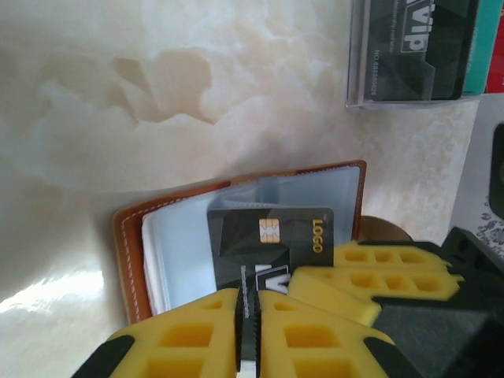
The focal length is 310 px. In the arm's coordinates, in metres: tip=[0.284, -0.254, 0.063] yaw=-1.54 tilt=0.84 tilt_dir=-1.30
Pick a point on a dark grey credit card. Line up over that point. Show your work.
Dark grey credit card: at (272, 236)
Spot straight below the gripper: (163, 254)
Error right in the image ≈ 0.039 m
Error up in the image ≈ 0.002 m
Image right, in the arm's axes = (cos(yaw), sin(yaw)) = (cos(-1.54), sin(-1.54)) = (0.031, -1.000)
Image up, in the arm's axes = (-sin(yaw), cos(yaw)) = (1.000, 0.031)
Move = error right × image right + error up × image up = 0.039 × (0.031, -1.000) + 0.002 × (1.000, 0.031) = (0.003, -0.039) m
Goal = tip + move = (0.284, -0.254) + (0.003, -0.039) = (0.287, -0.293) m
Length of the move = √(0.003² + (-0.039)²) = 0.039 m
Lined up to begin with (within 0.02 m)? 0.039 ≥ 0.02, so no
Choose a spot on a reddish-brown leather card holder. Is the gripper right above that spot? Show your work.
Reddish-brown leather card holder: at (130, 252)
Spot straight below the gripper: (163, 254)
Error right in the image ≈ -0.014 m
Error up in the image ≈ 0.005 m
Image right, in the arm's axes = (cos(yaw), sin(yaw)) = (cos(-1.54), sin(-1.54)) = (0.031, -1.000)
Image up, in the arm's axes = (-sin(yaw), cos(yaw)) = (1.000, 0.031)
Move = error right × image right + error up × image up = -0.014 × (0.031, -1.000) + 0.005 × (1.000, 0.031) = (0.005, 0.014) m
Goal = tip + move = (0.284, -0.254) + (0.005, 0.014) = (0.289, -0.240) m
Length of the move = √(0.005² + 0.014²) = 0.015 m
Lined up (within 0.02 m)? 0.015 < 0.02, so yes
